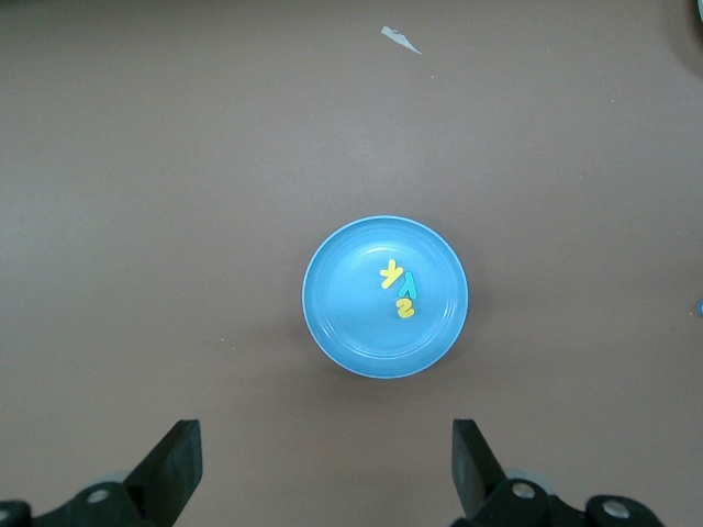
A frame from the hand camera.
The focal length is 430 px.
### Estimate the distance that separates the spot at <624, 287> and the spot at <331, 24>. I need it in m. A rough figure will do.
I get 0.48m.

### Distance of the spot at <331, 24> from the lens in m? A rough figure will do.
Its depth is about 0.50m.

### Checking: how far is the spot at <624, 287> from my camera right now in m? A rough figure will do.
I'd say 0.52m.

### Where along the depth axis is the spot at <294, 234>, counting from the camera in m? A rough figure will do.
I'd estimate 0.53m.

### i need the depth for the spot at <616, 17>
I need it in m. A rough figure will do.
About 0.49m.

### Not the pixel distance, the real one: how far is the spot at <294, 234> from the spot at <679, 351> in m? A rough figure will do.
About 0.50m apart.

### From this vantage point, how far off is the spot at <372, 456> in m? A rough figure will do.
Approximately 0.55m.

